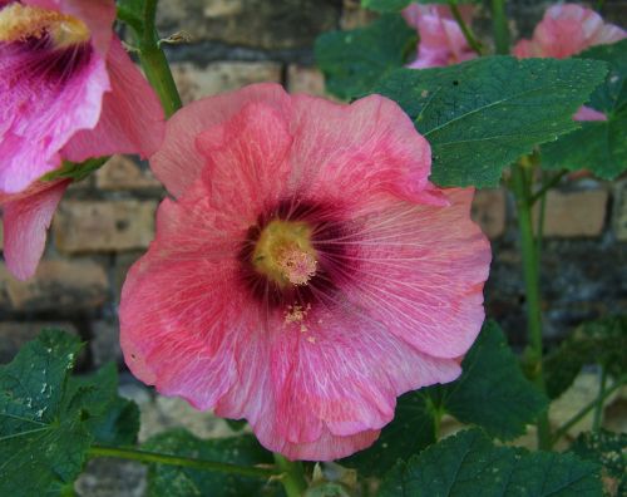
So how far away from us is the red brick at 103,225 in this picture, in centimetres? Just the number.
65.7
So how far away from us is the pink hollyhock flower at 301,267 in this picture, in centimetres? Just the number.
36.7
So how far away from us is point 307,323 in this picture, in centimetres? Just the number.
36.2
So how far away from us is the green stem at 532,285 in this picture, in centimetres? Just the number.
48.7
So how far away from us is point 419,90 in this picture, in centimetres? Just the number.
39.0
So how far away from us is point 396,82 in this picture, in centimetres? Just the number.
39.8
